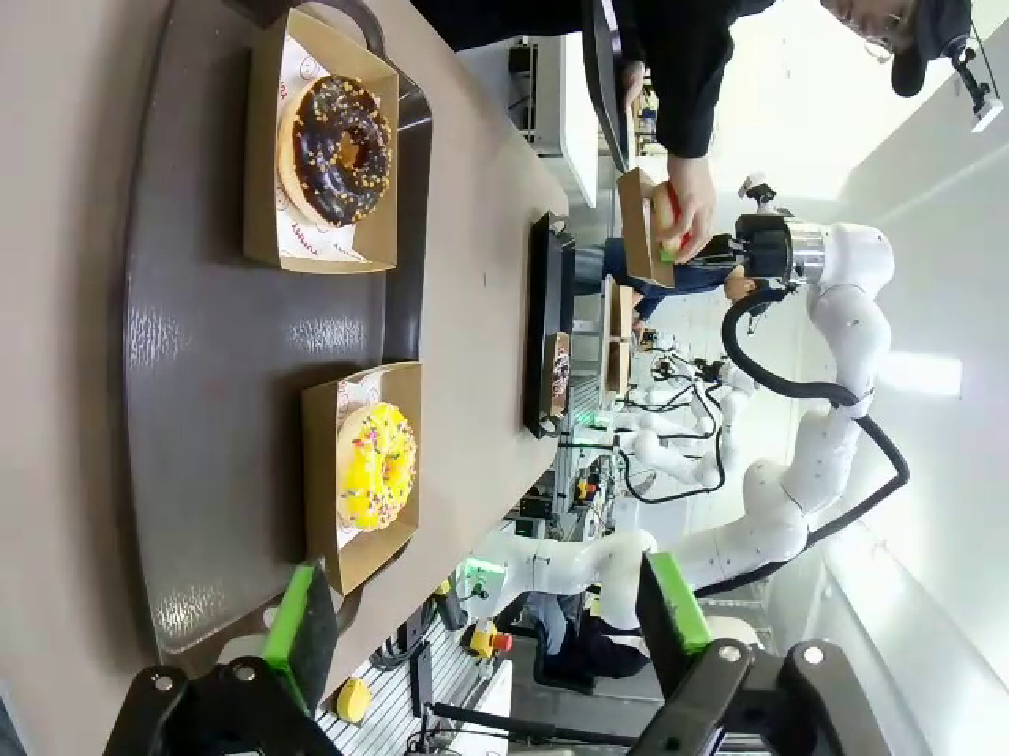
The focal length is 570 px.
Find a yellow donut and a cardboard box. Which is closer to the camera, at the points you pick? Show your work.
Yellow donut: at (376, 448), depth ≈ 38.4 cm
Cardboard box: at (320, 413), depth ≈ 33.3 cm
Compare the depths: 33.3 < 38.4
Closer: cardboard box
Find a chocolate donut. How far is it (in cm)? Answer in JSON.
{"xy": [335, 153], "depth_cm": 30.0}
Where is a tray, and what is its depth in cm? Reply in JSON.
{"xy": [229, 334], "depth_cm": 28.0}
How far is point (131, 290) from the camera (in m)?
0.214
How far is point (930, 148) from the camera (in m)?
2.202
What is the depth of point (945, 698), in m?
1.644
